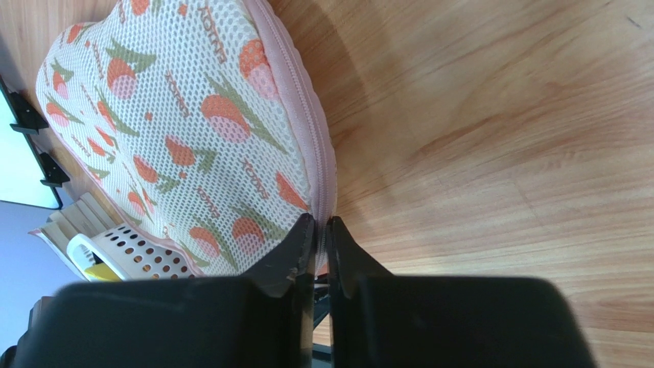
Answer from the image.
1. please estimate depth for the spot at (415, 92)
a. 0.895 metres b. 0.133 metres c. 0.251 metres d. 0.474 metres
b.
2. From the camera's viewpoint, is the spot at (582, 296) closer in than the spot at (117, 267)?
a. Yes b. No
a.
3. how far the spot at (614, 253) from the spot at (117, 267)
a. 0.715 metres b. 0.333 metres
b.
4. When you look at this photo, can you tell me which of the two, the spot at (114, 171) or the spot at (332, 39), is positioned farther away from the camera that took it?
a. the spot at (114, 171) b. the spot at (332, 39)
a.
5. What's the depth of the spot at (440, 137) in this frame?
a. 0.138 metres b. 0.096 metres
a.
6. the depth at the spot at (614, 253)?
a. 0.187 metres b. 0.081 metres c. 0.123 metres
c.
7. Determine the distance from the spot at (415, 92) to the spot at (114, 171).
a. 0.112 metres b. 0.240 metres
b.
